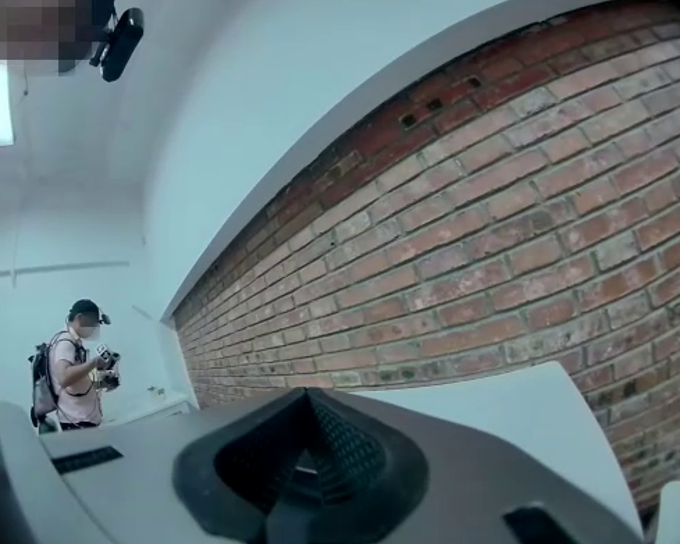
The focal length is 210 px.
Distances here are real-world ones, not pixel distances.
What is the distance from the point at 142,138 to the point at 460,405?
9.435 feet

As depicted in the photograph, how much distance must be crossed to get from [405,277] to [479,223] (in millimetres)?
200

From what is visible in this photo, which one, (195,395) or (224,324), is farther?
(195,395)

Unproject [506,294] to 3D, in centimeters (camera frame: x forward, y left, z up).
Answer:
(37.8, -34.2, -4.0)

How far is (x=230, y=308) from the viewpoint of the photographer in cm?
95.5

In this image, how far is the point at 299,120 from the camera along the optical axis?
47.0 cm

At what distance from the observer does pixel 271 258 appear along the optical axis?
75.5 centimetres

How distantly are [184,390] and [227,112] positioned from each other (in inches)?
85.52

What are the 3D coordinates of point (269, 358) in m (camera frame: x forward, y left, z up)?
(0.797, 0.291, -0.360)

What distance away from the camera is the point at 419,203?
0.472 m

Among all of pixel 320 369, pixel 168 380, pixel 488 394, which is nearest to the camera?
pixel 488 394

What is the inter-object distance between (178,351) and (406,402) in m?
2.079

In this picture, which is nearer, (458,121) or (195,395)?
(458,121)

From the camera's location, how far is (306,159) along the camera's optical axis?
0.561m

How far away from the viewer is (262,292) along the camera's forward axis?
80.0cm

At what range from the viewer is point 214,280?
103.6cm

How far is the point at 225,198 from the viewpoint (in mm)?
674

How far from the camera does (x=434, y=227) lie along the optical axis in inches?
17.96

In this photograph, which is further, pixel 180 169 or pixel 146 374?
pixel 146 374

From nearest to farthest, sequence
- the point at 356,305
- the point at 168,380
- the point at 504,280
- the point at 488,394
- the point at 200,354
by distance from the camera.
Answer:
the point at 488,394 → the point at 504,280 → the point at 356,305 → the point at 200,354 → the point at 168,380

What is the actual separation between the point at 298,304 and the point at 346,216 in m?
0.326

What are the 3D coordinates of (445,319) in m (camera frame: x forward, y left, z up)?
(0.447, -0.239, -0.102)

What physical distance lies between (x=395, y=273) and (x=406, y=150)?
11.82 inches
